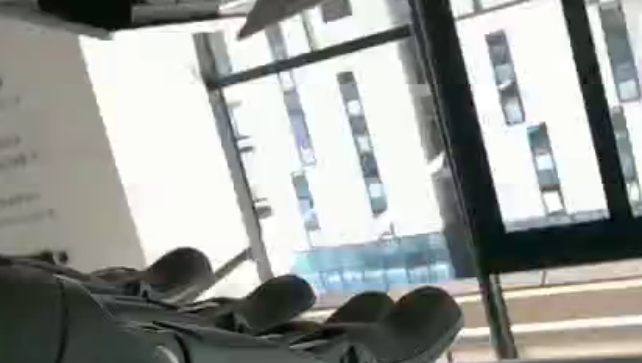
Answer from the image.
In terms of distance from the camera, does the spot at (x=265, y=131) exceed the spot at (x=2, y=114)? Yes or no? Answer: yes
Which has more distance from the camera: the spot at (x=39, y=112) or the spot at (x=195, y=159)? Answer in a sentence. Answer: I think the spot at (x=195, y=159).
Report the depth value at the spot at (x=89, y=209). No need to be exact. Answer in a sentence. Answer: The camera is 3.4 m from the spot at (x=89, y=209).
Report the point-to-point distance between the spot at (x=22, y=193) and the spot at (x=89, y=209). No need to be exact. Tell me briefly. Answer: Looks like 0.5 m.
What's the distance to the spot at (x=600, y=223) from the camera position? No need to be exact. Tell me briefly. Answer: 3.5 m from the camera.
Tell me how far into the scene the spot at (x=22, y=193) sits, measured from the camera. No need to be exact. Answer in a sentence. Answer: It's roughly 3.6 m from the lens.
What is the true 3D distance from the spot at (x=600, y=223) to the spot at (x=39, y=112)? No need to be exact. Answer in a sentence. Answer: My estimate is 2.9 m.
